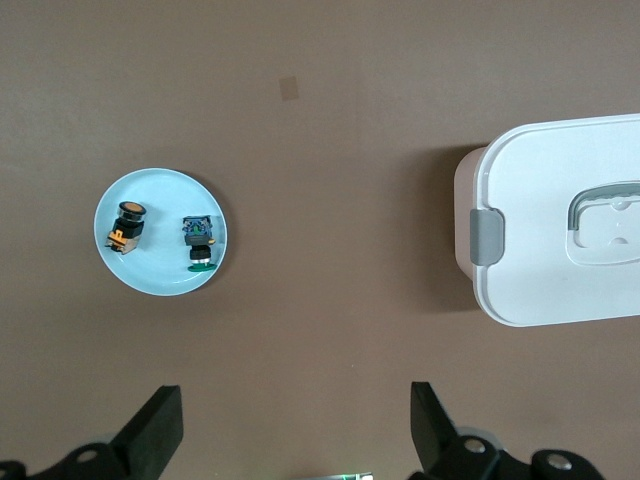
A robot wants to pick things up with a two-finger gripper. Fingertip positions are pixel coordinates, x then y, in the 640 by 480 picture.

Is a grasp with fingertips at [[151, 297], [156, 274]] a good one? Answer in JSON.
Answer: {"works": true}

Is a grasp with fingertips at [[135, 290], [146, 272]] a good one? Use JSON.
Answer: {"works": true}

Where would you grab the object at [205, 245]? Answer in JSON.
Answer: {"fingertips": [[183, 214], [234, 235]]}

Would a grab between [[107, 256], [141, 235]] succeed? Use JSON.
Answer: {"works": false, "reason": "finger_hits_object"}

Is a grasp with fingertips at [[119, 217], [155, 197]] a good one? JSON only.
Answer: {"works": false, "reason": "slips"}

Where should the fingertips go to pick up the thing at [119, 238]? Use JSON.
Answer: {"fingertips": [[127, 195], [136, 255]]}

